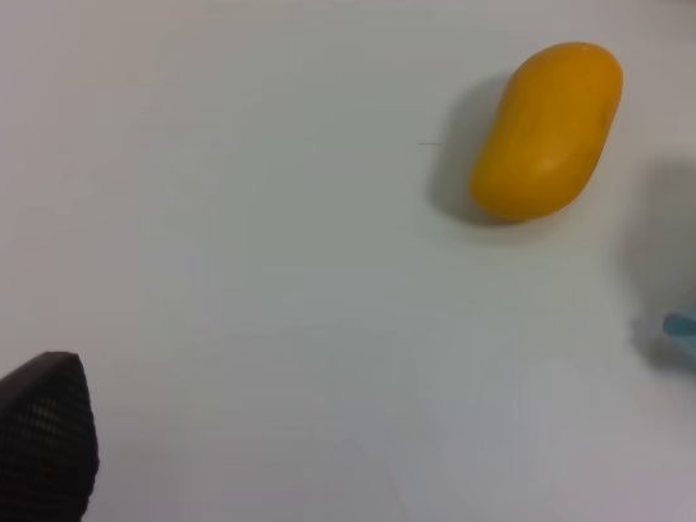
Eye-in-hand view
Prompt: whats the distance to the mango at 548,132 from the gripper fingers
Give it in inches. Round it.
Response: 8

